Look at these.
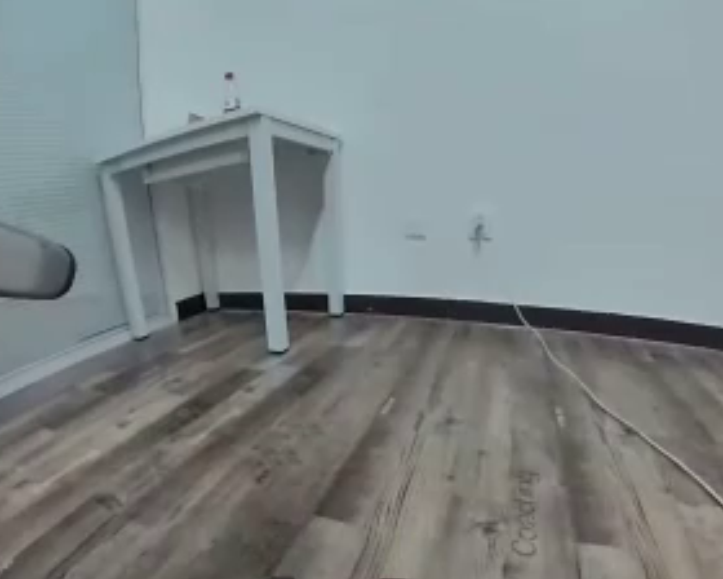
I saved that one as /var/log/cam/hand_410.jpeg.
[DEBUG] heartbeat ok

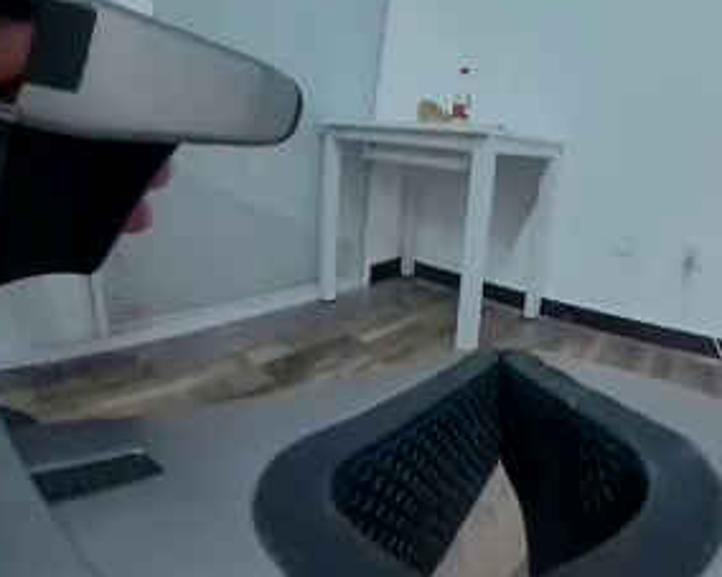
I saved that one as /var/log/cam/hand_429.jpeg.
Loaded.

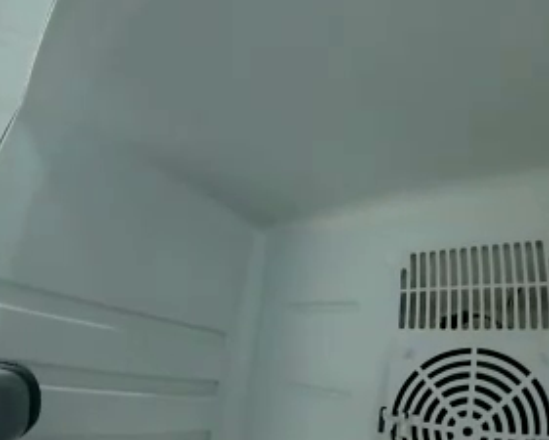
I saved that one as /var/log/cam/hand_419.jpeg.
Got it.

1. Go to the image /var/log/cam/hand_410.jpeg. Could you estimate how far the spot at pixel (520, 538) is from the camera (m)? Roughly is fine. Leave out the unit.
0.5
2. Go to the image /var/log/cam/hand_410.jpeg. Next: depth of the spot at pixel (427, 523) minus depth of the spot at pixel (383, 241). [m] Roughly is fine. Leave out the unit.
-1.2
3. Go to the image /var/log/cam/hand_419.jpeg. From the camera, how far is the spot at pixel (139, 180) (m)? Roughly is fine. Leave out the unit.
0.2
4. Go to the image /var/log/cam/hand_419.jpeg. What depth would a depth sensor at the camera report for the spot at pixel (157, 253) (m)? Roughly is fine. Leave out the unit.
0.2
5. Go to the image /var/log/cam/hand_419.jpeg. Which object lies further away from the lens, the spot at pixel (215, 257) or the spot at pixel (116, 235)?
spot at pixel (215, 257)
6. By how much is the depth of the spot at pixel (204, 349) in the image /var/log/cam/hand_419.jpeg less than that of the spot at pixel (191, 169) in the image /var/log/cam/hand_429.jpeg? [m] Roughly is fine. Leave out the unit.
1.1
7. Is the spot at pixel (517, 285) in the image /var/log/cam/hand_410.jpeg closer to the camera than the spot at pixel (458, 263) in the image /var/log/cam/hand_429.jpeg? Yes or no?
Yes.
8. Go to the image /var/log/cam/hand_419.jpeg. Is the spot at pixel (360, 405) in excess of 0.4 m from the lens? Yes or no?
No.
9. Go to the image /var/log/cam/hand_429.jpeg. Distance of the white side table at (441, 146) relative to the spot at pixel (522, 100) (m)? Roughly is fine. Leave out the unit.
0.6
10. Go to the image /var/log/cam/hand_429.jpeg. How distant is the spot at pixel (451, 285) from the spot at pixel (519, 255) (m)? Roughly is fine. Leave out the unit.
0.4
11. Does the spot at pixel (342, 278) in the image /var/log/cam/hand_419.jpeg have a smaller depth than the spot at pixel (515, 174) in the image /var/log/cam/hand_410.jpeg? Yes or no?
Yes.
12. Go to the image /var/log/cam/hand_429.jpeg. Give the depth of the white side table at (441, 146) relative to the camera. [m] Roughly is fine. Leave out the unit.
1.1
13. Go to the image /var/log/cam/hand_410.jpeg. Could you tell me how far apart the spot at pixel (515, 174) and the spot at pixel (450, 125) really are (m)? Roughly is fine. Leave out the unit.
0.3
